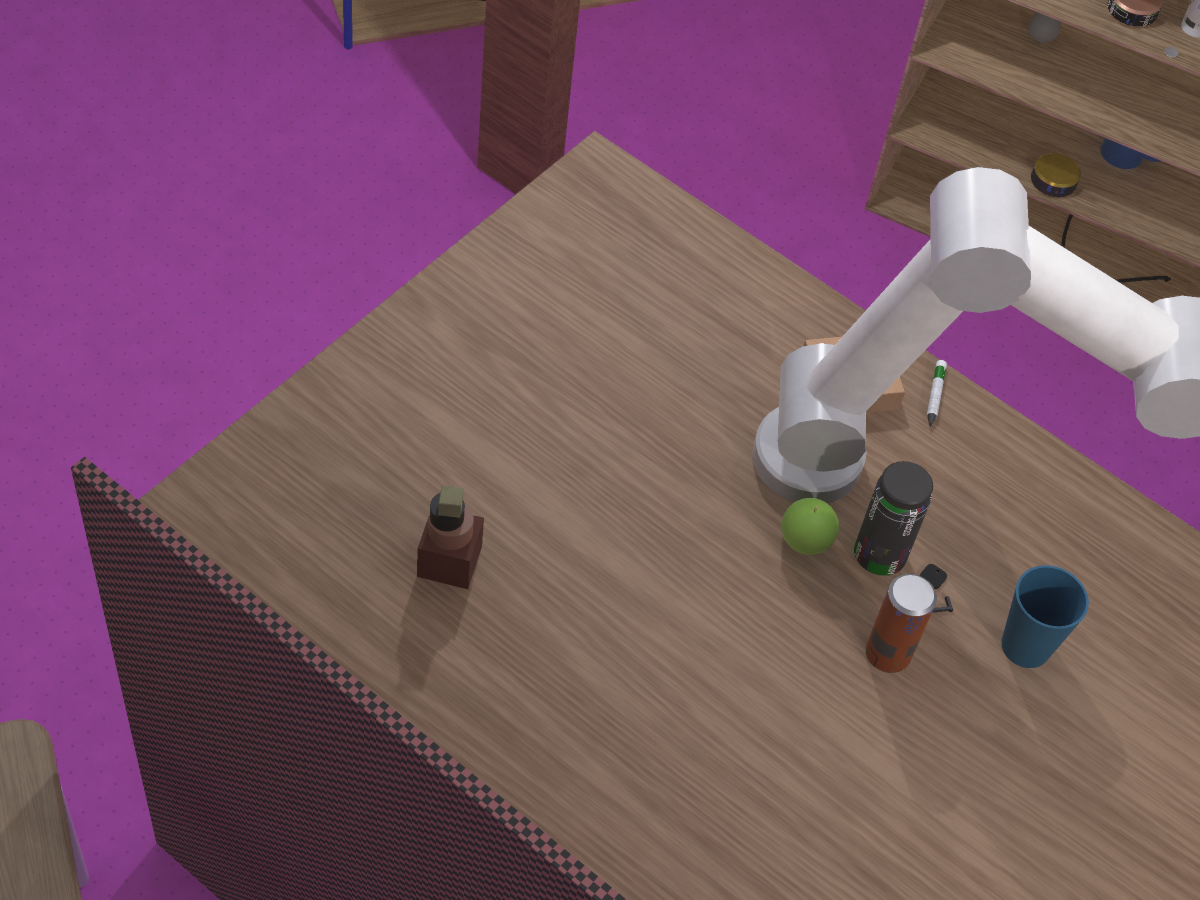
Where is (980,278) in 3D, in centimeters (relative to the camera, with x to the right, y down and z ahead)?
(38.8, -17.5, 200.3)

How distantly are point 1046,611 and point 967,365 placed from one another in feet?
4.61

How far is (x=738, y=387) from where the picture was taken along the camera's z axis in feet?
7.98

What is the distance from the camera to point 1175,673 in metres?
2.25

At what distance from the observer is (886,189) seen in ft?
12.53

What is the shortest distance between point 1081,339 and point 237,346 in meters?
1.83

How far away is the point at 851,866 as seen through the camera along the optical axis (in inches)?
81.71

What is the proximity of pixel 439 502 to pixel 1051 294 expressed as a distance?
682 millimetres

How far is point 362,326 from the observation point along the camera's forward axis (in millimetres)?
2436

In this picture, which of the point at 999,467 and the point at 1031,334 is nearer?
the point at 999,467

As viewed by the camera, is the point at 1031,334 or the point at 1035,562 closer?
the point at 1035,562

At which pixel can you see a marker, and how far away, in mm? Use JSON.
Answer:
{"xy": [936, 391], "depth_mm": 2440}

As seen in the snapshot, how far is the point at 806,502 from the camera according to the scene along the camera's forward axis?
2.27 meters

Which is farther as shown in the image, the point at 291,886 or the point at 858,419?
the point at 291,886

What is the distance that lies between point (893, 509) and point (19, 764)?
1147mm

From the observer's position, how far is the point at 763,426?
2358 mm

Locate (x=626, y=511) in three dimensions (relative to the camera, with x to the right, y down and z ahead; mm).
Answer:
(31, 72, 2311)

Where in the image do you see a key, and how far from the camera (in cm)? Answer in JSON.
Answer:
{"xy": [934, 575], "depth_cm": 229.3}

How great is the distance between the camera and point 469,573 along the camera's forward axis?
220.7 centimetres
